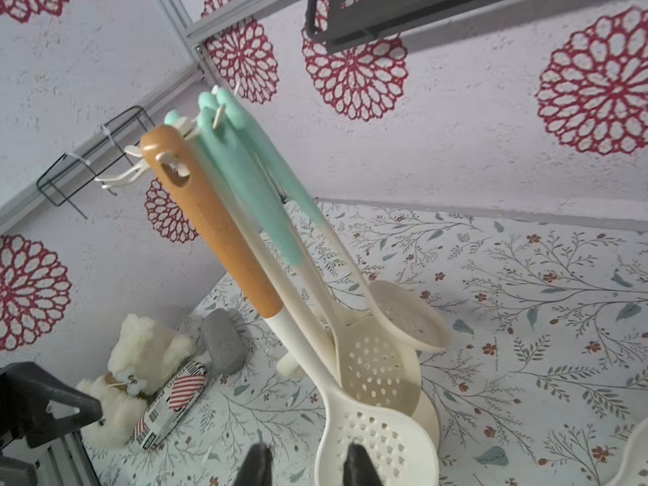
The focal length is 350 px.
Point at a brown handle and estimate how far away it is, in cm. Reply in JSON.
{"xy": [193, 193], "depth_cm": 18.3}
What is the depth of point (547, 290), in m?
0.473
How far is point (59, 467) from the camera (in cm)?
68.6
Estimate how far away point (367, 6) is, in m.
0.450
